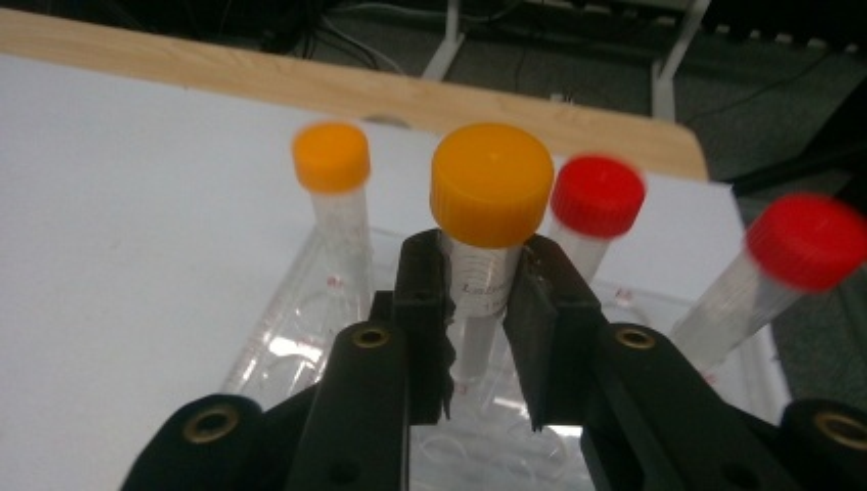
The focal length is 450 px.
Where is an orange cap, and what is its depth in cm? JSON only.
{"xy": [491, 179], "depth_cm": 6.0}
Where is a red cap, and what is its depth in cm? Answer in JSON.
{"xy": [808, 232], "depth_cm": 9.9}
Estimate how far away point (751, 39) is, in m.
1.75
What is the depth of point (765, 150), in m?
1.32
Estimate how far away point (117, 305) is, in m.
0.22
